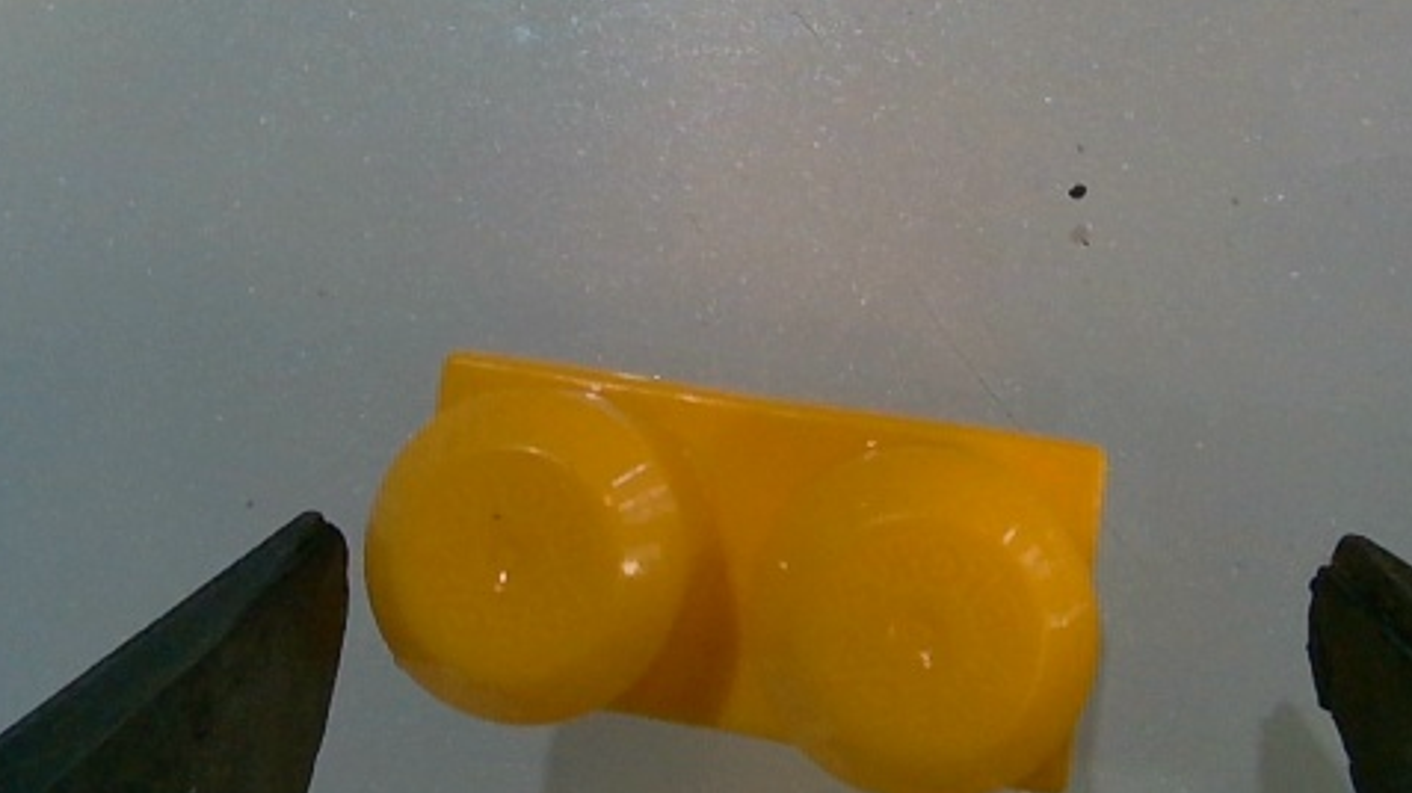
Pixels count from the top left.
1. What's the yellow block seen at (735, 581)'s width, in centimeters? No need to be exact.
3 centimeters
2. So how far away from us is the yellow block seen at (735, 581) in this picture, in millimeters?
100 millimeters
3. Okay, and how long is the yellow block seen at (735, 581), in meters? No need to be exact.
0.06 meters
